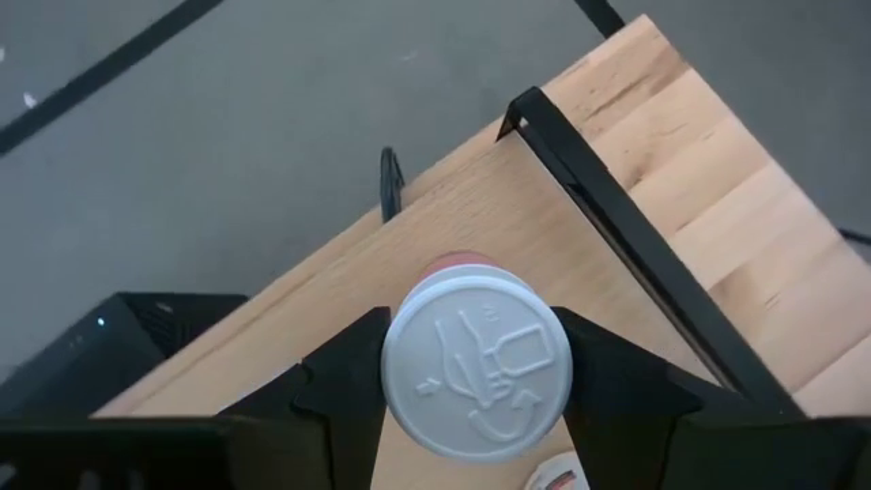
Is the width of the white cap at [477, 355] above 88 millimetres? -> no
